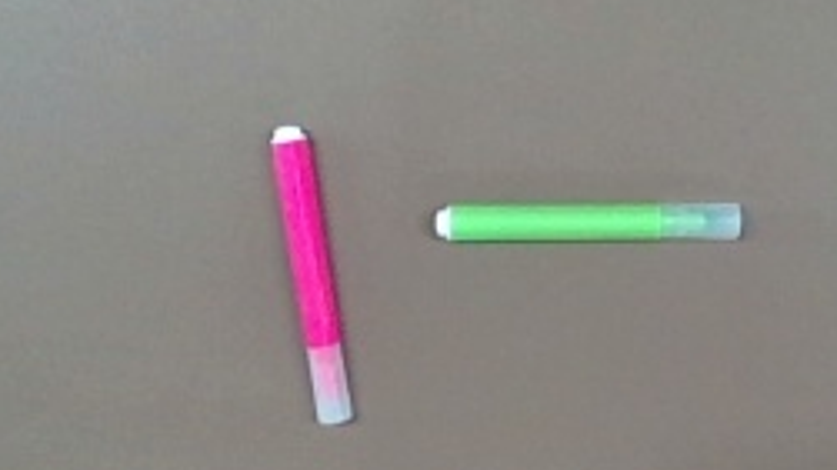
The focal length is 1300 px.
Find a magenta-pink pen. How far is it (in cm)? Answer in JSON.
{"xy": [291, 145], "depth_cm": 55.9}
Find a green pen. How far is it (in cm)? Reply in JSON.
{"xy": [461, 225], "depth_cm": 56.8}
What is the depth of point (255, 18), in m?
0.560
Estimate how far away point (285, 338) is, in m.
0.586
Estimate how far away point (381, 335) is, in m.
0.585
